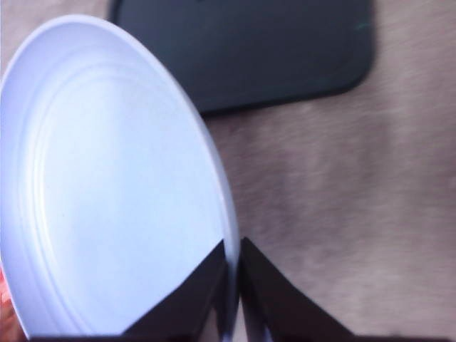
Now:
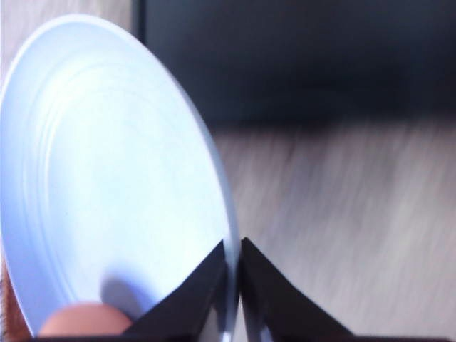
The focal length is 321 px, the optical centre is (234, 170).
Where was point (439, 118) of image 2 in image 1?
[331, 93]
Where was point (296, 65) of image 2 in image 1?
[234, 68]
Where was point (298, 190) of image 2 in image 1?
[235, 163]
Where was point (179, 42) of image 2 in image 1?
hidden
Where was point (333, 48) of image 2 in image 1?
[260, 54]
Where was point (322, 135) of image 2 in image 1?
[254, 118]
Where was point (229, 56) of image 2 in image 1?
[183, 67]
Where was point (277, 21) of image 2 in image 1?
[221, 39]
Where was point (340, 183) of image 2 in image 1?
[267, 151]
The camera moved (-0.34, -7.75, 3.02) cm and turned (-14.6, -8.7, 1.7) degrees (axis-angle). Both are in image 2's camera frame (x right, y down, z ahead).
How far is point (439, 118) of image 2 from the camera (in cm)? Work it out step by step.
Same point in image 1: (331, 93)
Lens distortion: small
With the camera's turn undone = (331, 93) rotated by (14.6, 8.7, -1.7) degrees = (397, -14)
Shift in y = -14 - 118 = -132 px
Pixels from centre = -14 - 170 = -184 px
Depth = (focal length * move down - pixels from centre * move ahead) / shift = (321 * (-7.75) - (-184) * 3.02) / (-132) = (-2487.75 - (-555.68)) / (-132) = -1932.07 / (-132) = 14.6 cm
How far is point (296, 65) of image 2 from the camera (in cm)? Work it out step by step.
Same point in image 1: (234, 68)
Lens distortion: small
With the camera's turn undone = (234, 68) rotated by (14.6, 8.7, -1.7) degrees = (282, -35)
Shift in y = -35 - 65 = -100 px
Pixels from centre = -35 - 170 = -205 px
Depth = (focal length * move down - pixels from centre * move ahead) / shift = (321 * (-7.75) - (-205) * 3.02) / (-100) = (-2487.75 - (-619.1)) / (-100) = -1868.65 / (-100) = 18.7 cm
